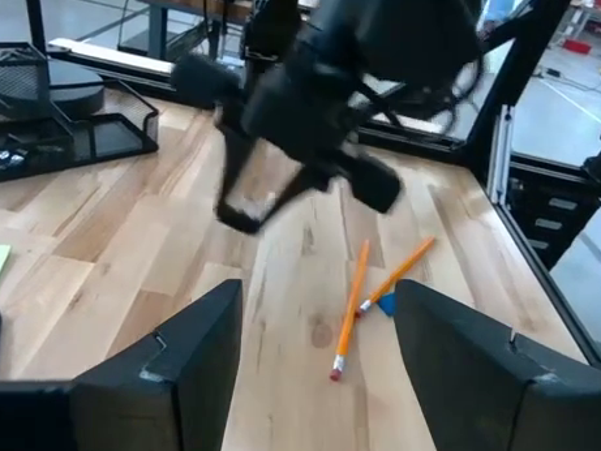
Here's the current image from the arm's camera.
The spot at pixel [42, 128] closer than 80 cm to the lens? Yes.
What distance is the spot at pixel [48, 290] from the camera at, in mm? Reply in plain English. The distance from the camera to the spot at pixel [48, 290] is 323 mm.
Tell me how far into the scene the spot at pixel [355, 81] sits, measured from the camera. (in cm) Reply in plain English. Measured from the camera, the spot at pixel [355, 81] is 27.4 cm away.
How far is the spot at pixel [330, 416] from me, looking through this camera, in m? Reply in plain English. The range from the camera to the spot at pixel [330, 416] is 0.293 m.
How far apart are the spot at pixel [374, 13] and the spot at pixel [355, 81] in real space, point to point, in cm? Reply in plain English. The Euclidean distance from the spot at pixel [374, 13] to the spot at pixel [355, 81] measures 5.1 cm.
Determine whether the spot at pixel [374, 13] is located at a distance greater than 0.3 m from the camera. No.
